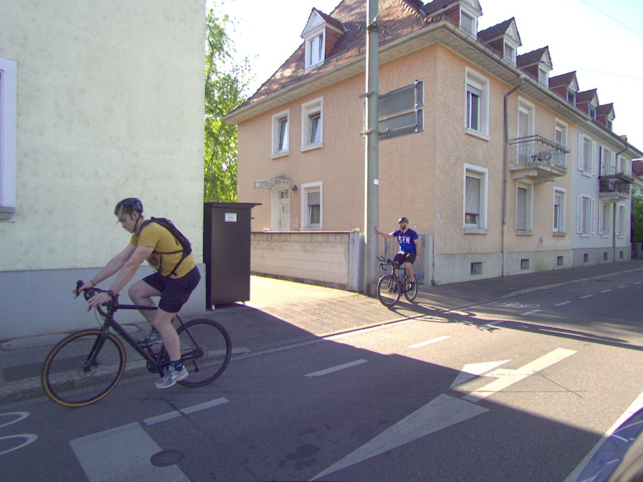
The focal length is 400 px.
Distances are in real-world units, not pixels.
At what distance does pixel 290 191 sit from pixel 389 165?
542 cm

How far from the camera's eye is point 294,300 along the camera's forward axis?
849 centimetres

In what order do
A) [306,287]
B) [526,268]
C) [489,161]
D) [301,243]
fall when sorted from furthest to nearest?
[526,268]
[489,161]
[301,243]
[306,287]

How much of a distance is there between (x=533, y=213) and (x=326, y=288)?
11711 mm

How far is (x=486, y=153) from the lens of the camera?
14.4m

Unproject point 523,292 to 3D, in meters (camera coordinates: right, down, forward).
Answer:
(5.71, 1.39, 11.59)

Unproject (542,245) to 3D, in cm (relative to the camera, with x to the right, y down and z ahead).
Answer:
(968, 20, 1801)

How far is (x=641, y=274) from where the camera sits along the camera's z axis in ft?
59.0

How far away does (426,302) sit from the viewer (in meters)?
9.27

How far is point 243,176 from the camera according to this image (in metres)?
20.3

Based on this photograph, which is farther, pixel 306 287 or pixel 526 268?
pixel 526 268

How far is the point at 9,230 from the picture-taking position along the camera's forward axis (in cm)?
520

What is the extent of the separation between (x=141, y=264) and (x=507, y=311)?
766 centimetres

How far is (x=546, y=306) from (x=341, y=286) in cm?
474

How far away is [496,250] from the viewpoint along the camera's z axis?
49.3 feet

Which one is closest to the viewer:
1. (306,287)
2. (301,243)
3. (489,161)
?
(306,287)

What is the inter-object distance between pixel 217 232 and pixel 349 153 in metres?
8.64

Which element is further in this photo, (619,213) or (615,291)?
(619,213)

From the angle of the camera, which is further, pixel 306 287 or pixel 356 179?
pixel 356 179

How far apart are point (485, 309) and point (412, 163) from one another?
558 centimetres

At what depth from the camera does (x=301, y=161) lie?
16888mm

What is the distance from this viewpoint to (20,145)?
17.3 ft

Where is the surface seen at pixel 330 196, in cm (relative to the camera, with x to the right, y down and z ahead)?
(36, -169, 1563)
